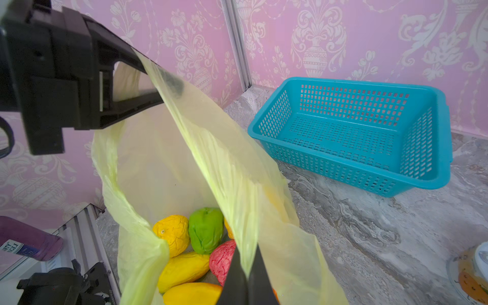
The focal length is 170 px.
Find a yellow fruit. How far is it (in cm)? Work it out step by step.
Location: (170, 229)
Endpoints: (165, 218), (185, 248)
Apparent span = √((185 - 165)² + (248 - 218)²) = 36 px
Physical span ≈ 6.3 cm
Depth = focal length · physical span / apparent span = 170 · 6.3 / 36 = 29.8 cm
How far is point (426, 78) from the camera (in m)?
0.402
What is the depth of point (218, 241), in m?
0.322
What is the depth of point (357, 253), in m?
0.300
